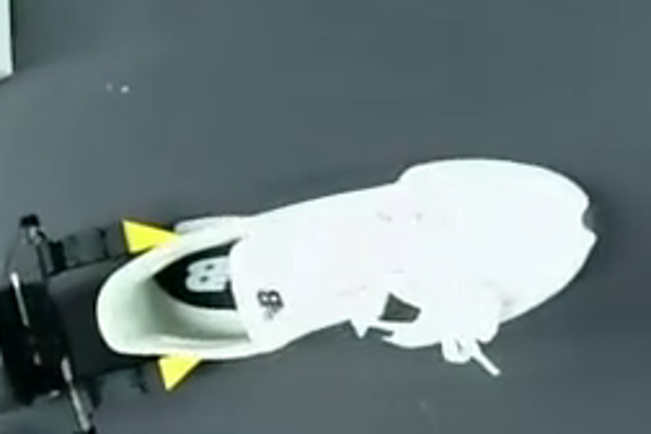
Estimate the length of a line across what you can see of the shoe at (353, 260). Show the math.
Real size ≈ 25.0 cm
Endpoints: (145, 251), (579, 271)
Size in pixels = √((579 − 145)² + (271 − 251)²) = 434 px
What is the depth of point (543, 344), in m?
0.367
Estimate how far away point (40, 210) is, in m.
0.379
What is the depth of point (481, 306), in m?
0.291
